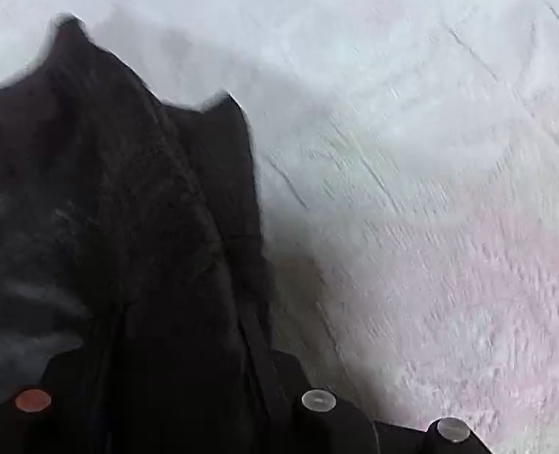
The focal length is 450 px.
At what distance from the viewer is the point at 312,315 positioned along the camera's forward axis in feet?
0.471

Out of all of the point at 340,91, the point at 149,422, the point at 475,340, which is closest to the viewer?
the point at 149,422

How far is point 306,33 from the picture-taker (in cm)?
20.1

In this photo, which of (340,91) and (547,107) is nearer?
(547,107)

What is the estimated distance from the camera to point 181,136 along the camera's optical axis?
0.162 m

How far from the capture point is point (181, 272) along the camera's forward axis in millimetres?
118

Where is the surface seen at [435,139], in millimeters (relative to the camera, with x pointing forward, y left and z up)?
(156, -58, 30)

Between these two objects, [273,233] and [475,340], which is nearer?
[475,340]

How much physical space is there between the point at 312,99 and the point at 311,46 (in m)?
0.033

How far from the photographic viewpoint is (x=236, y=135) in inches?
6.78

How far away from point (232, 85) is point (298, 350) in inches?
4.92

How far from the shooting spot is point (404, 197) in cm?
15.1

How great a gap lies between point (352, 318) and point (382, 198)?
42mm

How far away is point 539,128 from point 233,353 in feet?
0.426

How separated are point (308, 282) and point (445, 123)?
0.251 feet

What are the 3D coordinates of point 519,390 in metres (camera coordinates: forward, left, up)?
(0.112, -0.072, -0.047)

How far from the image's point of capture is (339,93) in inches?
7.06

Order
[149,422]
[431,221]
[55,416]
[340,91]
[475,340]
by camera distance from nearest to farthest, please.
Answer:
[55,416]
[149,422]
[475,340]
[431,221]
[340,91]

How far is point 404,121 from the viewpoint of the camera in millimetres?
163

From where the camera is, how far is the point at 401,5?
0.620 ft

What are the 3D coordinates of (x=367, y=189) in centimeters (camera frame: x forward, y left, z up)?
(15.7, -3.1, 1.3)

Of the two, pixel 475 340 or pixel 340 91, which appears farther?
pixel 340 91

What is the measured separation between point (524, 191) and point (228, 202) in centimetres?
10.1
